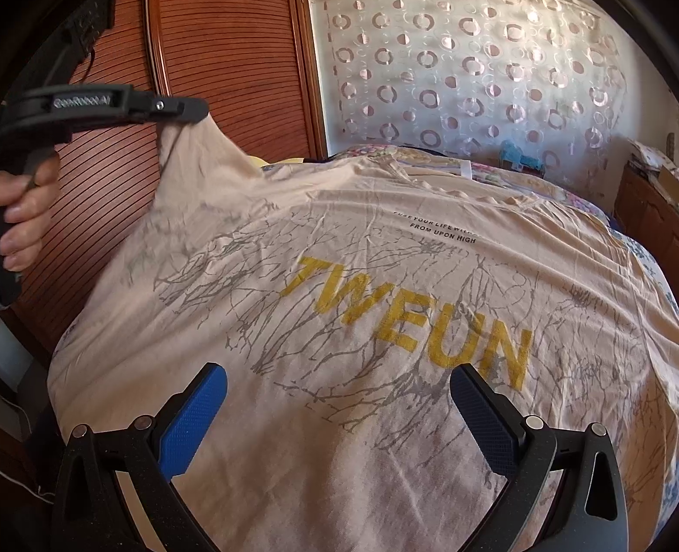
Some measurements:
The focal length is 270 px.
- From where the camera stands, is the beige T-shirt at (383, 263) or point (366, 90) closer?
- The beige T-shirt at (383, 263).
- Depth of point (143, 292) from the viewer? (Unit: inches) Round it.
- Roughly 9 inches.
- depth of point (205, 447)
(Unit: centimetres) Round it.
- Roughly 12 centimetres.
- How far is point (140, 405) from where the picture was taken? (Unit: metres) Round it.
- Roughly 0.14 metres.
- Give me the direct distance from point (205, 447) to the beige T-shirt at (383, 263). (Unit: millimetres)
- Roughly 197 millimetres.
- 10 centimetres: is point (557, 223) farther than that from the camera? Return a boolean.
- True
